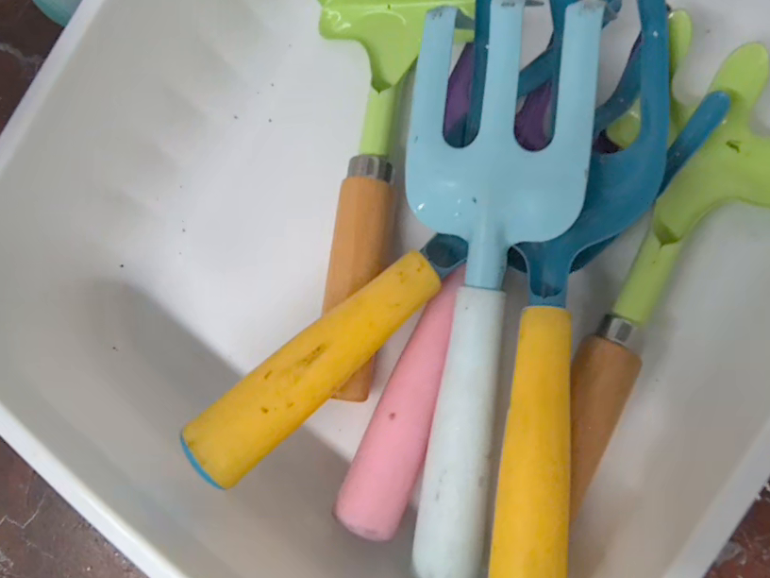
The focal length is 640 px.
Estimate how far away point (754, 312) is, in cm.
22.3
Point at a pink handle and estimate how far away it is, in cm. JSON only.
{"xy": [392, 452], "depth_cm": 22.8}
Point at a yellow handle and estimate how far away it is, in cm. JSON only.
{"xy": [241, 429], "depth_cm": 20.9}
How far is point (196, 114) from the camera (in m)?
0.263
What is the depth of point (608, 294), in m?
0.242
